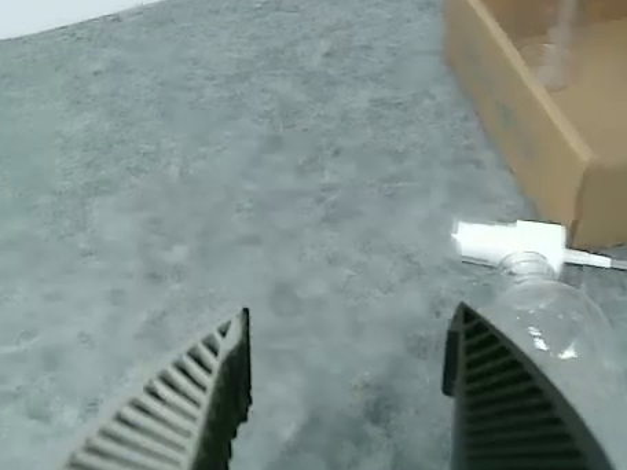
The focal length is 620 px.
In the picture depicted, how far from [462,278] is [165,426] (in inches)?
6.42

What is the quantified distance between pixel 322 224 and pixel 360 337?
0.06m

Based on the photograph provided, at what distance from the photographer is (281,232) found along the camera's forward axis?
0.26m

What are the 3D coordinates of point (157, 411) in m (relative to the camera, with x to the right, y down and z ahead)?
(-0.024, 0.027, 0.095)

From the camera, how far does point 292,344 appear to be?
0.22m

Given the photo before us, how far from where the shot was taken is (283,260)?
0.820 ft

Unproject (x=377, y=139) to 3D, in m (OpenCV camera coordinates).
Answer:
(0.031, -0.046, 0.297)

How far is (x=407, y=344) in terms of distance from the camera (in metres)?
0.22

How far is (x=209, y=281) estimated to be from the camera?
24.9cm

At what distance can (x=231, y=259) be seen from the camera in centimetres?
25.6

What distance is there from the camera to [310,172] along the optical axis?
28.6cm

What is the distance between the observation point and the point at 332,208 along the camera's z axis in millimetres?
268

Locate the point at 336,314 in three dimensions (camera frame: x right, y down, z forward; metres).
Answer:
(0.008, 0.029, 0.229)

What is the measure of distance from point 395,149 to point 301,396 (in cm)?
13.1

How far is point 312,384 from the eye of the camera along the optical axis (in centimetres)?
21.4

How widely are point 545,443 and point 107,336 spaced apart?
190 millimetres
